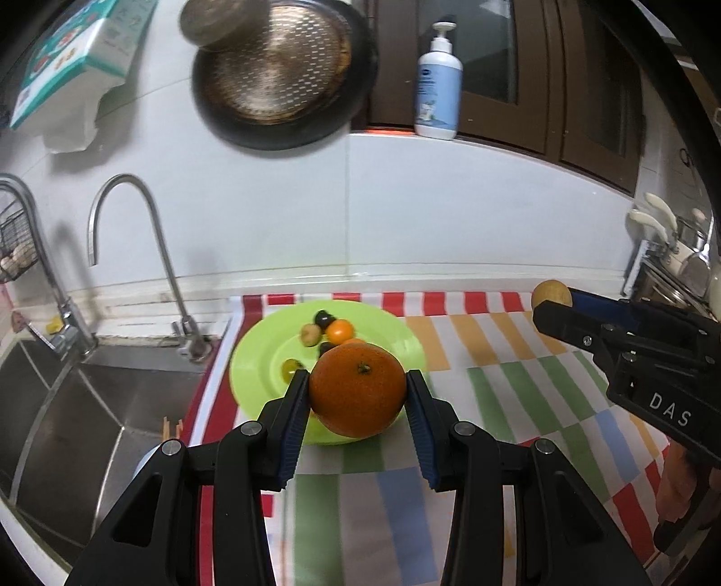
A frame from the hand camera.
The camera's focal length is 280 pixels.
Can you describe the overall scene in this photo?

A black gripper holds a round orange fruit above a counter covered with a colorful striped and checkered cloth, where a green plate holds several small round items. A metal sink with curved faucets is on the left, and a pan hangs on the white tiled wall. On the right, a hand is partly visible near another black gripper labeled DAS.

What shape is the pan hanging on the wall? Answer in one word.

Round

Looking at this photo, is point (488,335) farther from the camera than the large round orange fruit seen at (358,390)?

Yes

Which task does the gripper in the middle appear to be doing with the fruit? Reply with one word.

Grasping

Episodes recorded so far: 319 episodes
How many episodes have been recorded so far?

So far, 319 episodes have been recorded.

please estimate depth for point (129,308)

0.377 meters

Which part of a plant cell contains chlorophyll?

The chloroplast

